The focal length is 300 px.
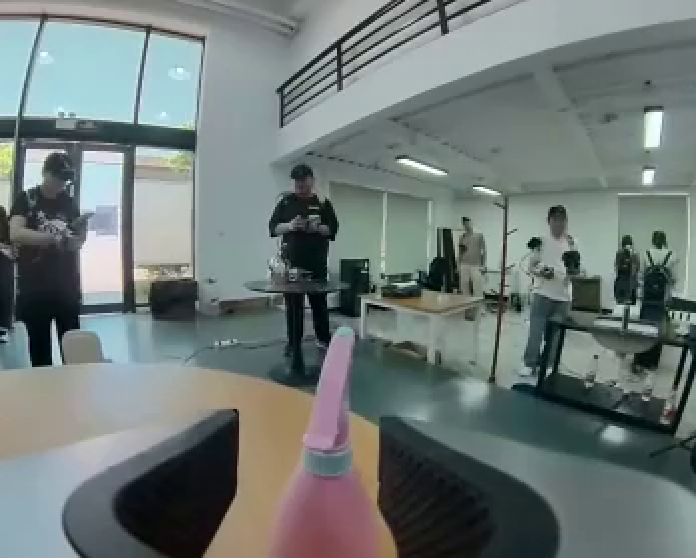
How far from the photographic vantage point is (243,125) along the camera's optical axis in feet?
12.95

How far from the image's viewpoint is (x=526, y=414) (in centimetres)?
171.7

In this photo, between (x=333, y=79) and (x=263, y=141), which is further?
(x=263, y=141)

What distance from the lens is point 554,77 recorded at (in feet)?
6.51

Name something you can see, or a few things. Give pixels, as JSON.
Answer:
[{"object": "pink spray bottle", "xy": [325, 512]}]

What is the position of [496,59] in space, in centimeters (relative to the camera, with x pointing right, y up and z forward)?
(104.5, 147.9, 171.1)

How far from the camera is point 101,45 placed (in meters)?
2.69

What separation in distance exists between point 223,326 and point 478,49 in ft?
11.68

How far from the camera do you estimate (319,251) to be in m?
2.49

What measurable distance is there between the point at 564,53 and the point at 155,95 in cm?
456.6

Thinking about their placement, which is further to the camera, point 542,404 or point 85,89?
point 85,89

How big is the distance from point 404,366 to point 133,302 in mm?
3520

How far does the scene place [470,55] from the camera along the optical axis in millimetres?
1844

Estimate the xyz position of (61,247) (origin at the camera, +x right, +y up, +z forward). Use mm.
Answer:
(-1548, 160, 1233)

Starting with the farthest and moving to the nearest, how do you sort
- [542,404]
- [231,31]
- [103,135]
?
1. [231,31]
2. [103,135]
3. [542,404]

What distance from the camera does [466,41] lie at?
1.84m

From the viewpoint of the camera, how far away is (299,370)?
2163 millimetres

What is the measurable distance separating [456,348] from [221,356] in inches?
99.71
